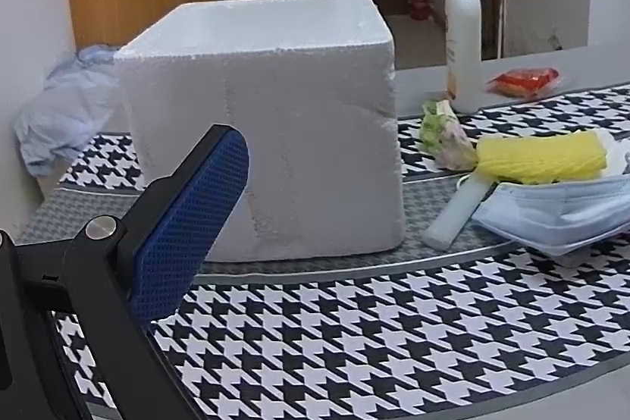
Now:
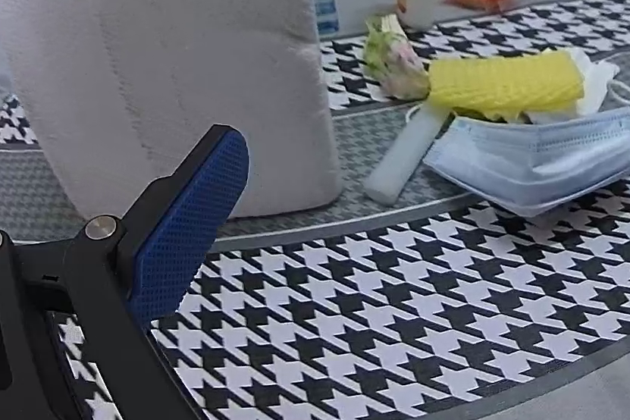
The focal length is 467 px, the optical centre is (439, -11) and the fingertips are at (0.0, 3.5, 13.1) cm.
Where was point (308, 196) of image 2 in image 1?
[377, 241]
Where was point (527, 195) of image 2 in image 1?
[557, 237]
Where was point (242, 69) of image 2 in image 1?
[337, 135]
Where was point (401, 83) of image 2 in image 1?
[453, 156]
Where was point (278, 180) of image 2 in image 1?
[354, 226]
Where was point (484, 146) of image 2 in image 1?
[523, 203]
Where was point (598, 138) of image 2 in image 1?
[616, 194]
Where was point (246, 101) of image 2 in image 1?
[336, 161]
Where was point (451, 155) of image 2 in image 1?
[495, 211]
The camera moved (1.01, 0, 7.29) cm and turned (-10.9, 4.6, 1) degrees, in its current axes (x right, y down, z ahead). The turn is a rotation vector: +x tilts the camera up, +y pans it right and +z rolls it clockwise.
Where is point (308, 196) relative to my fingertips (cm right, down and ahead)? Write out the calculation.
Same point in image 1: (377, 241)
Lens distortion: too large to triangulate
Depth ≈ 24.2 cm
Right of the camera ≈ -7.5 cm
Down from the camera ≈ 11.9 cm
From the fingertips = (right, down, depth) − fingertips = (-7.5, 11.9, 24.2) − (0.0, 3.5, 13.1) = (-7.5, 8.4, 11.1) cm
Between the fingers? no
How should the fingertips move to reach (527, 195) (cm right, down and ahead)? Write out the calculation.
Same point in image 1: (557, 237)
Lens distortion: too large to triangulate
Depth ≈ 21.4 cm
Right of the camera ≈ 4.4 cm
Down from the camera ≈ 10.3 cm
From the fingertips = (right, down, depth) − fingertips = (4.4, 10.3, 21.4) − (0.0, 3.5, 13.1) = (4.4, 6.8, 8.3) cm
Between the fingers? no
